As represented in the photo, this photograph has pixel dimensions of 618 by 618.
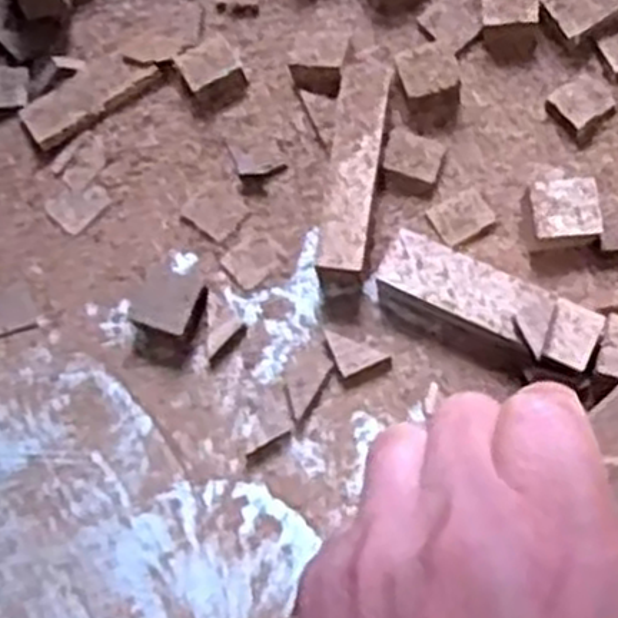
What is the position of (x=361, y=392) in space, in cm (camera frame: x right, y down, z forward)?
(3.2, 5.0, 63.8)

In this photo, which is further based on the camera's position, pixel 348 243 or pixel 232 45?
pixel 232 45

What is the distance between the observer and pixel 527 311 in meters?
0.60

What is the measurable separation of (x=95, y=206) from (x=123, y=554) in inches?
8.32

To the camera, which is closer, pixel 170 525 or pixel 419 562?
pixel 419 562

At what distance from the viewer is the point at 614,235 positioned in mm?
625

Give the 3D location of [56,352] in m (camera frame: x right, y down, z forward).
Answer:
(-0.151, 0.025, 0.662)

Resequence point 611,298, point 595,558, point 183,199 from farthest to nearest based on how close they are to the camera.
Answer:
point 183,199, point 611,298, point 595,558

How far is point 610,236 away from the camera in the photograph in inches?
24.60

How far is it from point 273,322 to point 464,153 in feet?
0.53

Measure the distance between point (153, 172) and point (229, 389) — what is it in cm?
14.8

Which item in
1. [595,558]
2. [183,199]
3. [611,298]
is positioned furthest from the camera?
[183,199]

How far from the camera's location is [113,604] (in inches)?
24.46

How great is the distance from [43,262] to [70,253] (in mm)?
17

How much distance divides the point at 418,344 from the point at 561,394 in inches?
15.02

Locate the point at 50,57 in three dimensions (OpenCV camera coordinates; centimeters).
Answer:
(-16.6, -16.3, 69.5)

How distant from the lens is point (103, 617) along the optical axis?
24.39 inches

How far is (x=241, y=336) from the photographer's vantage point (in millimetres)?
655

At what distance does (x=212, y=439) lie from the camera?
640mm

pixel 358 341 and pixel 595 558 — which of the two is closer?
pixel 595 558

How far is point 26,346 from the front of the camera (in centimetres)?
66.4

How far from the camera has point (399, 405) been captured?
635 millimetres

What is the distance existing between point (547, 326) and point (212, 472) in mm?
212
